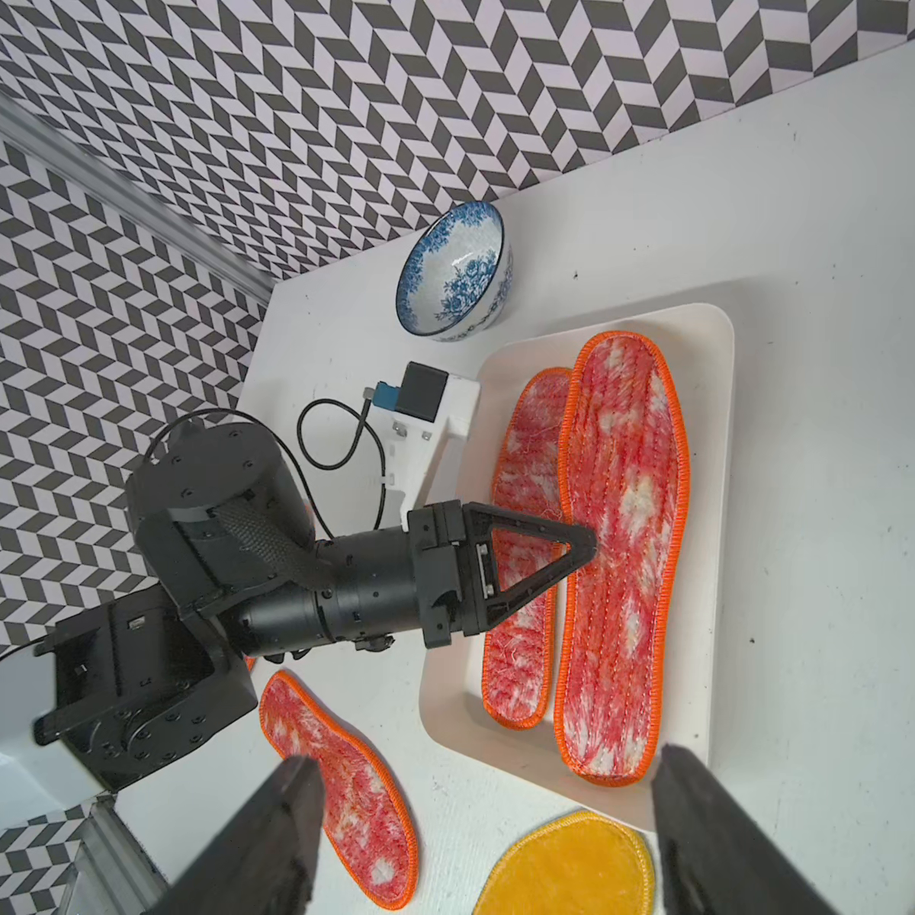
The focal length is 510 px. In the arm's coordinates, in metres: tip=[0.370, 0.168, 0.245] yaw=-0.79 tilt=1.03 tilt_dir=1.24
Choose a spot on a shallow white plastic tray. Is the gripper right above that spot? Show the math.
Shallow white plastic tray: pixel (690, 332)
Where the gripper would land: (713, 738)
Error right in the image ≈ 0.028 m (measured in the arm's xy plane; from this camera angle, the point appears left of the landing spot)
Error up in the image ≈ 0.219 m
Image right, in the arm's axes = (cos(yaw), sin(yaw)) = (cos(-0.79), sin(-0.79)) = (0.704, -0.710)
Image up, in the arm's axes = (-sin(yaw), cos(yaw)) = (0.710, 0.704)
Move = error right × image right + error up × image up = 0.028 × (0.704, -0.710) + 0.219 × (0.710, 0.704) = (0.175, 0.134) m
Target = tip + move = (0.370, 0.168) + (0.175, 0.134) = (0.545, 0.302) m
Length of the move = √(0.175² + 0.134²) = 0.220 m
Lined up (within 0.02 m)? 0.220 ≥ 0.02, so no
